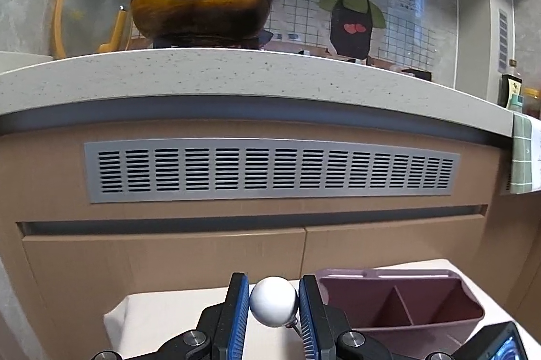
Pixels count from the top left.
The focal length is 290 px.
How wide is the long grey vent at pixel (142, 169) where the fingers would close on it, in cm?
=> about 7.7 centimetres
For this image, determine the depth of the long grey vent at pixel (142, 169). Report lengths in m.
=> about 0.337 metres
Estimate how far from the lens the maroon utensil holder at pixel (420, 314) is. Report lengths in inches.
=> about 12.7 inches
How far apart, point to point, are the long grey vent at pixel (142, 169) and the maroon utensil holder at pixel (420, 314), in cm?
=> about 39.5 centimetres
